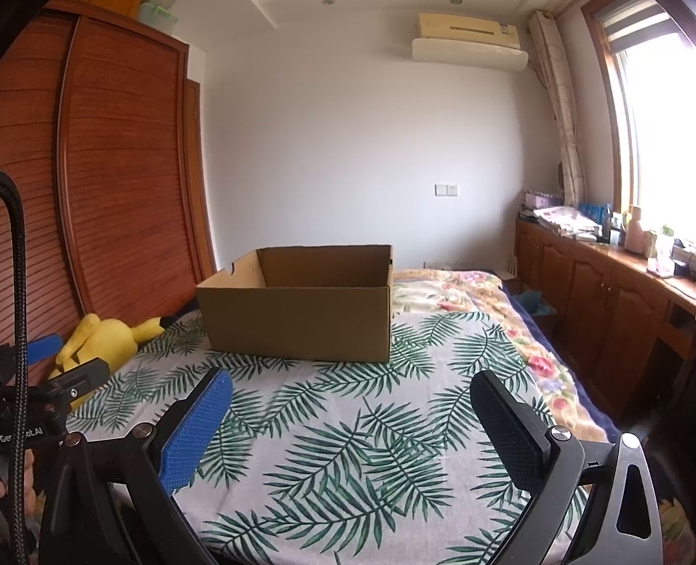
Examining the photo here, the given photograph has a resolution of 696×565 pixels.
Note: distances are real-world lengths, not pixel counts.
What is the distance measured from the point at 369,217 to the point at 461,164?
2.671 ft

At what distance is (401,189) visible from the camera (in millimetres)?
2024

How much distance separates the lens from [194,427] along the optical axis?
0.076m

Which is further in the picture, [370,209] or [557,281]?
[370,209]

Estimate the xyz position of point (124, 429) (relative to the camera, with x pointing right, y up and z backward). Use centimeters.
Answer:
(-30.2, -19.8, -26.5)

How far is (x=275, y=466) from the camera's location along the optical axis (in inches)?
9.72

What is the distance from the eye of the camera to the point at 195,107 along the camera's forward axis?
1.813 metres

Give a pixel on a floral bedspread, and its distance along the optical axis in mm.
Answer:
[495,294], 1172 mm

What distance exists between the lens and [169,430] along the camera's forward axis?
6.6 centimetres

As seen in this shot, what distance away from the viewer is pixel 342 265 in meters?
0.604

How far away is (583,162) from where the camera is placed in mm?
1340

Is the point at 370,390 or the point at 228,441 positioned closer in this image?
the point at 228,441

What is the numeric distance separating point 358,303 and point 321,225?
1.881 m

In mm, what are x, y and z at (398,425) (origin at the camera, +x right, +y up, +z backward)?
(57, -162, -297)

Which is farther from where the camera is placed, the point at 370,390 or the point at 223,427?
the point at 370,390

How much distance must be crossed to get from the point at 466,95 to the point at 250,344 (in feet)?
7.263

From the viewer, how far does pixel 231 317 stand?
422 millimetres

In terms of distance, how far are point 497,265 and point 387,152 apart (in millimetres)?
1246
